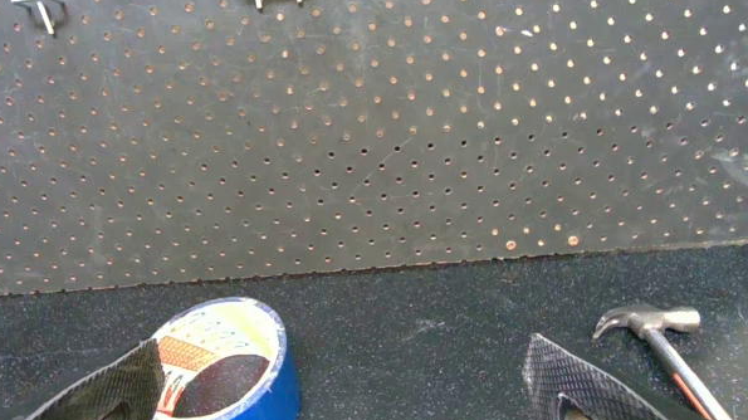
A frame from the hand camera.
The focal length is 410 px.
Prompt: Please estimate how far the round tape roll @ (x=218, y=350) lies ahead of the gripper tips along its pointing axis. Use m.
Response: Approximately 0.129m

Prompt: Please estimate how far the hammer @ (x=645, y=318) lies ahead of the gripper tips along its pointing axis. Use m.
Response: Approximately 0.131m

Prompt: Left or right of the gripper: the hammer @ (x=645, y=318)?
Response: Right

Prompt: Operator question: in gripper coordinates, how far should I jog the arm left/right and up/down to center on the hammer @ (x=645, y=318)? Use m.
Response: 0.192m right, 0.110m down

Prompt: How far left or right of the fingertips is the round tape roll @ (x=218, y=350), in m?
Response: 0.089m left

